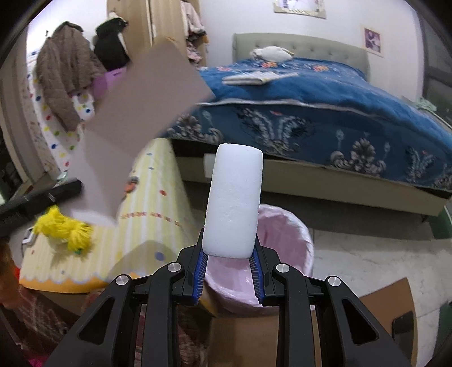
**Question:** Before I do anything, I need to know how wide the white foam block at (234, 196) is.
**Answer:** That'd be about 2.8 centimetres.

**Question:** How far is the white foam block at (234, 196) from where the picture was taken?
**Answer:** Maybe 9.5 centimetres.

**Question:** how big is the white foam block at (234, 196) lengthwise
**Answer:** 6.5 centimetres end to end.

